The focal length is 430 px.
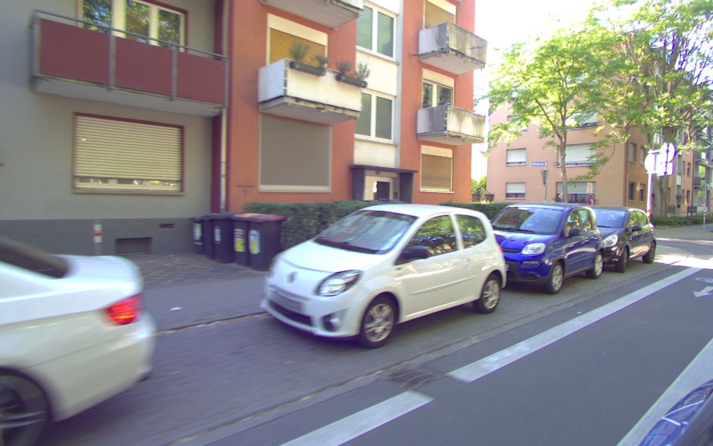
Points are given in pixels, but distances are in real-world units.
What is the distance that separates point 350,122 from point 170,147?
5.48 metres

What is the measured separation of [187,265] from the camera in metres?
8.59

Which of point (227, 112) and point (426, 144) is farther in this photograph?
point (426, 144)

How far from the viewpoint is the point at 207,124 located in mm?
10468

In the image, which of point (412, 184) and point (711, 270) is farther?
point (412, 184)

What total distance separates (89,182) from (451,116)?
11051 mm

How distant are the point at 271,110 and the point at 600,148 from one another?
30.9 meters

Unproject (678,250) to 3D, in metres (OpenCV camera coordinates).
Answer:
(10.49, 0.83, 14.85)

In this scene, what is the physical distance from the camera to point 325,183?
12647 mm

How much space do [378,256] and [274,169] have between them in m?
7.53

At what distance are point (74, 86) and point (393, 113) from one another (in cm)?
984

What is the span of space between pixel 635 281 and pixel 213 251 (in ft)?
29.0

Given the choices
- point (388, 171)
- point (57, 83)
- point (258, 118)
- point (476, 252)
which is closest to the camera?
point (476, 252)

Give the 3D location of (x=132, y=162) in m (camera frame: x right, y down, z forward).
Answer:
(-5.11, -1.32, 9.44)

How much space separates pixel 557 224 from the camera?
8.15m

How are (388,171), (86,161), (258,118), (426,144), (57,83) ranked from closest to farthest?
(57,83), (86,161), (258,118), (388,171), (426,144)

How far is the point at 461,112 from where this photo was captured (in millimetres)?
15166

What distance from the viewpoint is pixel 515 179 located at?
126ft

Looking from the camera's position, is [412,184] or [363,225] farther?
[412,184]

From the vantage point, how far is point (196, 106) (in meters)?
9.69

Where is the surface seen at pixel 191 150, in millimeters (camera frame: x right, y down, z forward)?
(-4040, -1703, 10201)

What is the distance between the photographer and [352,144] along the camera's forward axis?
1331 centimetres

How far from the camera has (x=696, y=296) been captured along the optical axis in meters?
7.65
